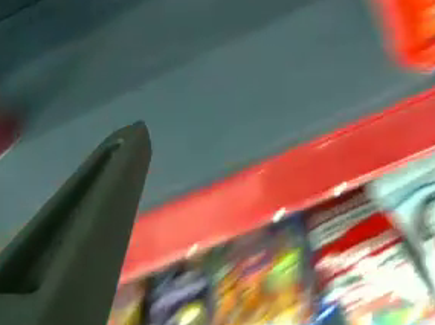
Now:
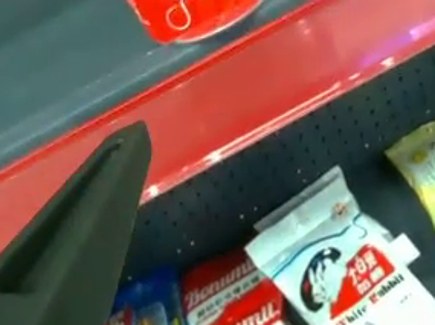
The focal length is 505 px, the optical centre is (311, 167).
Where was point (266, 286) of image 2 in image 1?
[384, 215]
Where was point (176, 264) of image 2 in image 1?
hidden
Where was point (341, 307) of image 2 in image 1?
out of view
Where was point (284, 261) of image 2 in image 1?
[401, 197]
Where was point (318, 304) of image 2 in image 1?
[428, 235]
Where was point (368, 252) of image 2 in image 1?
out of view
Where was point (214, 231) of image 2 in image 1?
hidden
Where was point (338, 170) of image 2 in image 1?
out of view
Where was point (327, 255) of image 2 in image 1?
out of view
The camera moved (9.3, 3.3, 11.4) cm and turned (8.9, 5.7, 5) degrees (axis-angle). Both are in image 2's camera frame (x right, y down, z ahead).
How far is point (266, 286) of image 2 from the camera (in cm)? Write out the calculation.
In image 1: (384, 215)
Lens distortion: small
Without the rotation = (384, 215) rotated by (-8.9, -5.7, -5) degrees = (342, 291)
Parallax in x = 342 − 266 = 76 px
Pixels from centre = 342 − 311 = 31 px
Depth = (focal length × move right − pixels from centre × move ahead) ÷ parallax = (505 × 9.3 − 31 × 11.4) ÷ 76 = (4696.5 − 353.4) ÷ 76 = 4343.1 ÷ 76 = 57.1 cm
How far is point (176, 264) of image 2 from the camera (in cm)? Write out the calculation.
In image 1: hidden, so can't triangulate
Estimated depth ≈ 68.3 cm
